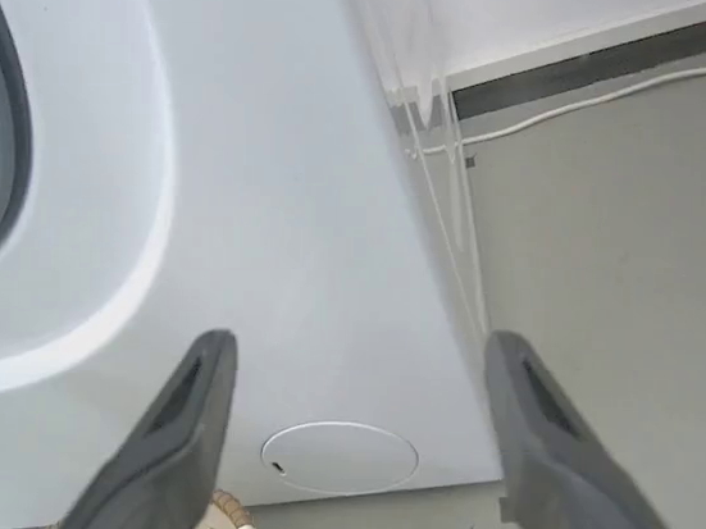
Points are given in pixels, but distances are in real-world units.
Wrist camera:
**Question:** So how far is pixel (x=599, y=378) from pixel (x=563, y=192)?
**Answer:** 24.6 cm.

**Question:** Find the real distance, not the image one, between pixel (x=387, y=443) and pixel (x=669, y=373).
**Answer:** 25.6 cm.

**Question:** From the camera's point of view, is pixel (x=387, y=443) more than 70 cm away?
**Answer:** No.

**Question:** From pixel (x=90, y=520), how far is pixel (x=40, y=487)?
**Answer:** 50.8 cm.

**Question:** Need the camera-distance difference: pixel (x=599, y=378) minus pixel (x=338, y=355).
**Answer:** 17.7 cm.

**Question:** Is pixel (x=563, y=192) less than 31 cm from the camera?
**Answer:** No.

**Question:** What's the camera depth reading for pixel (x=40, y=487)?
**Answer:** 49.6 cm.

**Question:** Looking at this photo, is pixel (x=669, y=373) or pixel (x=90, y=520) farther from where the picture was taken?
**Answer:** Pixel (x=669, y=373).

